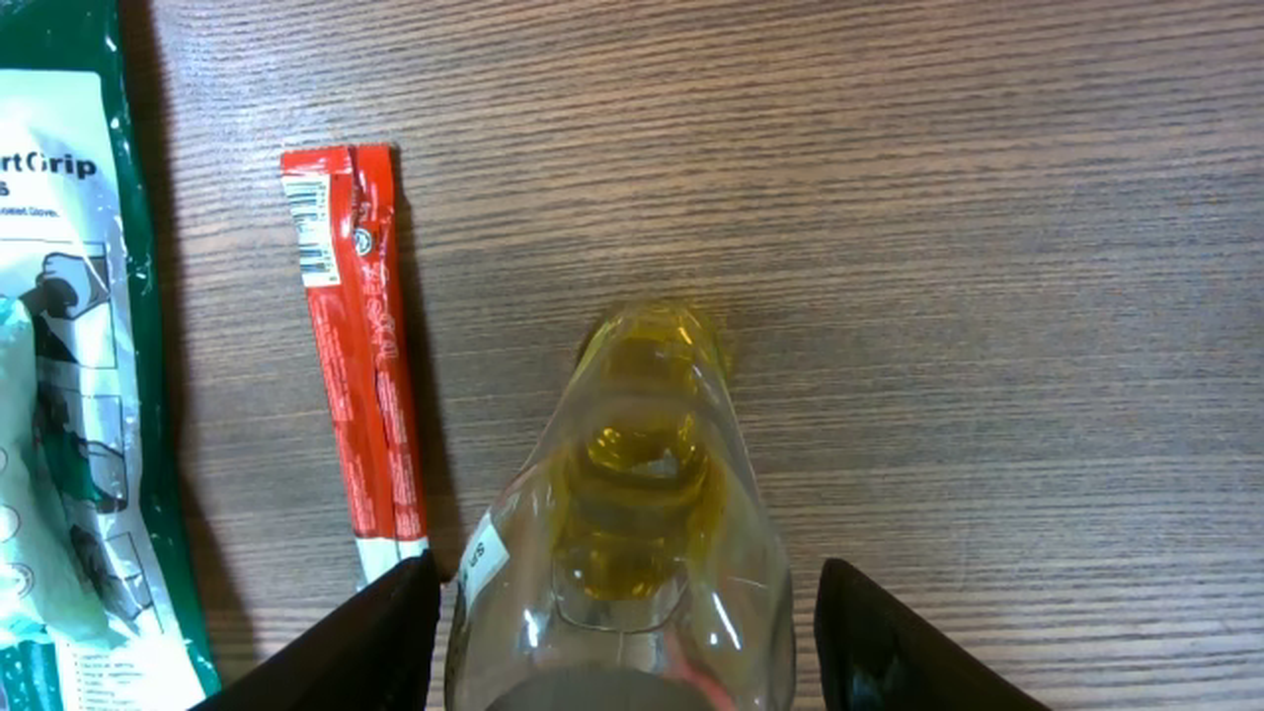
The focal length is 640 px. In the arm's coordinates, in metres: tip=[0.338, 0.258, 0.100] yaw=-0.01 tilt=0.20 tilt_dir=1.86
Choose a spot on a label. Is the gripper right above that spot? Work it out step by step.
Label: pixel (64, 247)
Spot straight below the gripper: (624, 589)
Gap right in the picture ≈ -0.174 m
Gap up in the picture ≈ 0.042 m
Picture right, in the arm's axes = (cos(yaw), sin(yaw)) = (cos(-0.01), sin(-0.01)) = (1.000, -0.010)
Picture up, in the arm's axes = (-sin(yaw), cos(yaw)) = (0.010, 1.000)
Move = gap right × picture right + gap up × picture up = -0.174 × (1.000, -0.010) + 0.042 × (0.010, 1.000) = (-0.174, 0.044) m
New position = tip + move = (0.338, 0.258) + (-0.174, 0.044) = (0.164, 0.302) m
Distance to move = √((-0.174)² + 0.044²) = 0.179 m
Lined up (within 0.02 m)? 0.179 ≥ 0.02, so no
